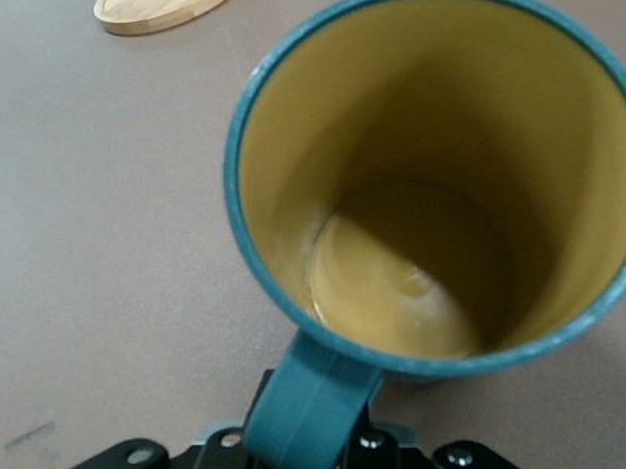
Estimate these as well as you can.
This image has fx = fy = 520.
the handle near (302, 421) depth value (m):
0.098
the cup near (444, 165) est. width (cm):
7.6
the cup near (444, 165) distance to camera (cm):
15.7
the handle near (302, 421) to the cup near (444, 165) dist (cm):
8.9
